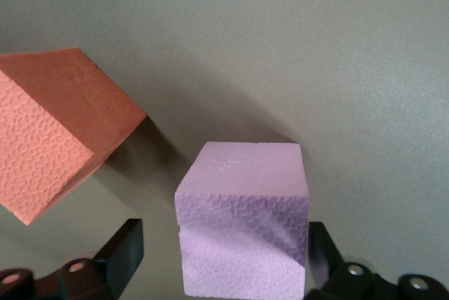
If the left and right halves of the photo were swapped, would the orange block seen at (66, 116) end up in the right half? yes
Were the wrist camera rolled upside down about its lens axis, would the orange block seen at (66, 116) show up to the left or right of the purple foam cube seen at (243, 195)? right
